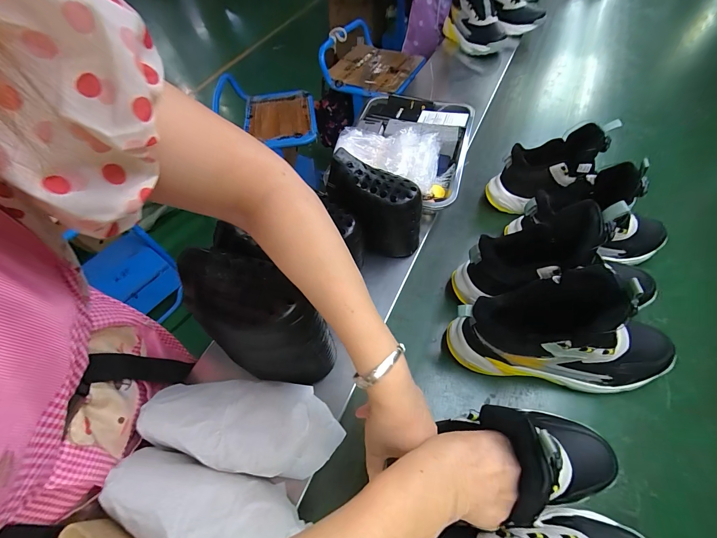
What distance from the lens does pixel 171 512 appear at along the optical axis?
12.33 inches

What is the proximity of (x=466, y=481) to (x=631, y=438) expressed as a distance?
316 millimetres

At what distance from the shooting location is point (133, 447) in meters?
0.364

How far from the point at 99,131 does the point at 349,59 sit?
136.3cm

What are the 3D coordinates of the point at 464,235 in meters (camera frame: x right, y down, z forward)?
(0.208, -0.066, 0.596)

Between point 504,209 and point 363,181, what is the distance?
32.5 cm

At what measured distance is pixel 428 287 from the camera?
1.761ft

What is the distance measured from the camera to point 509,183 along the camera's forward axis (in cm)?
55.7

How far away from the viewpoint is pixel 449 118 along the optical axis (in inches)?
26.79

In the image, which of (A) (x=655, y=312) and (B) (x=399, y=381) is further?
(A) (x=655, y=312)

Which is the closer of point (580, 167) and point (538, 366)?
point (538, 366)

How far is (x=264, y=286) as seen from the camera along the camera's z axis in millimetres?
326

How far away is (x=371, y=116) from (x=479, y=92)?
325 mm

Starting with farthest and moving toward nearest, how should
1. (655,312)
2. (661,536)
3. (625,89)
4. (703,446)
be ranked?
(625,89) > (655,312) > (703,446) > (661,536)

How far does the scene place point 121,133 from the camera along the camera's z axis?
0.147 meters

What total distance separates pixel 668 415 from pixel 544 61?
101.5 cm

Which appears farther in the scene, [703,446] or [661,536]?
[703,446]

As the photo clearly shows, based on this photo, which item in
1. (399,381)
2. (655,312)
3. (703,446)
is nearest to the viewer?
(399,381)

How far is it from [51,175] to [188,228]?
150.5 cm

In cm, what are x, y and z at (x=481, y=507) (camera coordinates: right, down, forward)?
(10.0, 19.5, 24.9)

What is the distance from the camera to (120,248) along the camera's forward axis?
3.717 ft

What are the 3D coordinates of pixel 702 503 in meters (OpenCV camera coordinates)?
(0.408, 0.278, 0.361)

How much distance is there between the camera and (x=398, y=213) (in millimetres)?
449
